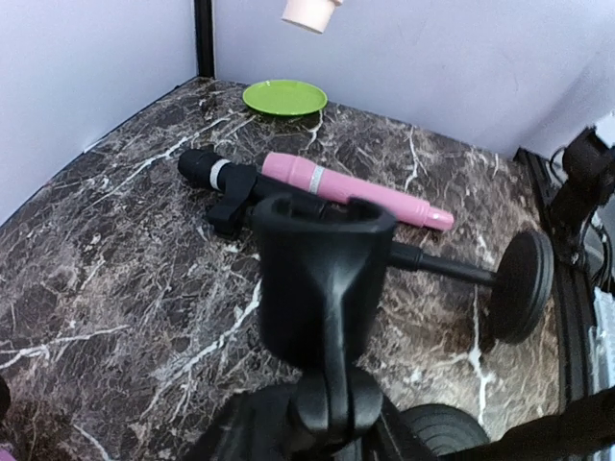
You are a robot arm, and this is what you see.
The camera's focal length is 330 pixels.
To reach the microphone at pixel column 330, row 184, the hand has to go right.
From the viewpoint of this photo, the microphone at pixel column 330, row 184 is 36.9 centimeters away.
